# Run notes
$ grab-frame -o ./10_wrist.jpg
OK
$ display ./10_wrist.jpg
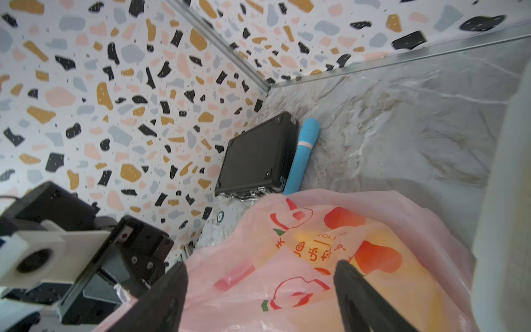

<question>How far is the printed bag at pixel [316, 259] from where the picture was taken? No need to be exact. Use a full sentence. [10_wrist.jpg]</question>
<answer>The picture puts the printed bag at pixel [316, 259] at a depth of 8 inches.</answer>
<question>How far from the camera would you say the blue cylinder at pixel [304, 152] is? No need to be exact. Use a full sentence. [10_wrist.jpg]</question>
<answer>The scene depth at the blue cylinder at pixel [304, 152] is 17 inches.</answer>
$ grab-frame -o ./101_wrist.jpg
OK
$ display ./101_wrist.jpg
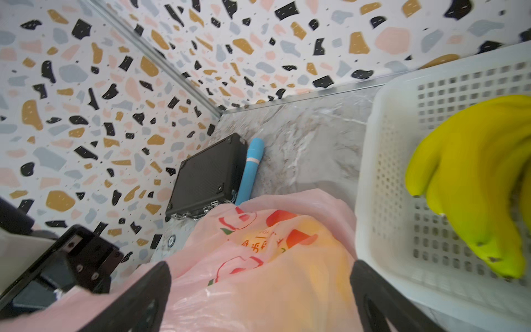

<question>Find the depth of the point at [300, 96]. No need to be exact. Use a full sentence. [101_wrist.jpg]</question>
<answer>From the lens, the point at [300, 96] is about 22 inches away.</answer>
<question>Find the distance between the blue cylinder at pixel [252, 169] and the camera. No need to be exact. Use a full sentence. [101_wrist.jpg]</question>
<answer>The blue cylinder at pixel [252, 169] sits 20 inches from the camera.</answer>
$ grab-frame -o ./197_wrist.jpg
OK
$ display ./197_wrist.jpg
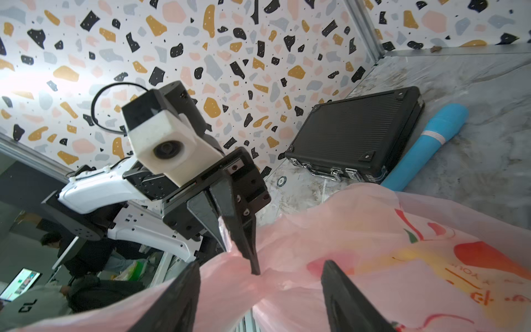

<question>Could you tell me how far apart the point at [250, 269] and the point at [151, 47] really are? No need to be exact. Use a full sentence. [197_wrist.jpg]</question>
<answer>The straight-line distance between the point at [250, 269] and the point at [151, 47] is 26 inches.</answer>
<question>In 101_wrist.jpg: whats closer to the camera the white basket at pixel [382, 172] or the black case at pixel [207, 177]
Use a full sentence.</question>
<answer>Out of the white basket at pixel [382, 172] and the black case at pixel [207, 177], closest to the camera is the white basket.</answer>
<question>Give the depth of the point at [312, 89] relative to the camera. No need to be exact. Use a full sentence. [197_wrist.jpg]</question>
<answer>Along the camera's viewing axis, the point at [312, 89] is 27 inches out.</answer>
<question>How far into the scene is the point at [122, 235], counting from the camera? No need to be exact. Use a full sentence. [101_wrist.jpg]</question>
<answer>The z-distance from the camera to the point at [122, 235] is 27 inches.</answer>
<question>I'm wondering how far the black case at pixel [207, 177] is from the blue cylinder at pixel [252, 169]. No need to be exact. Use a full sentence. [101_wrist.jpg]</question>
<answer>The vector from the blue cylinder at pixel [252, 169] to the black case at pixel [207, 177] has a length of 6 inches.</answer>
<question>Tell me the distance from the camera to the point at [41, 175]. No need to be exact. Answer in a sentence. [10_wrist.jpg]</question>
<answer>The distance between the camera and the point at [41, 175] comes out to 21 inches.</answer>
